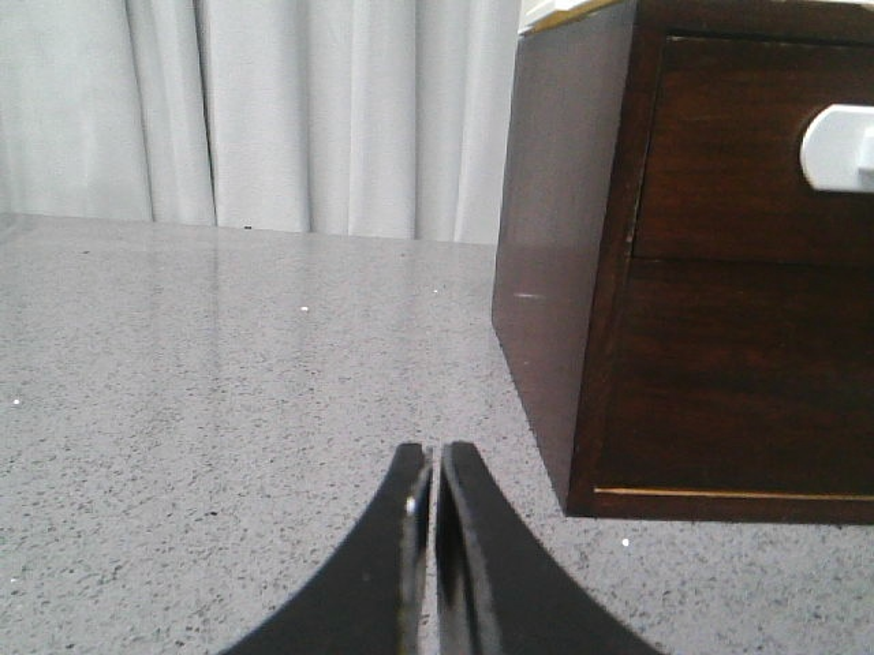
Work out how the tool tip must move in its own frame to touch the drawer near (727, 194).
Answer: The gripper-frame move from the fingertips to the drawer near (727, 194) is 111 millimeters to the right, 20 millimeters up and 154 millimeters forward.
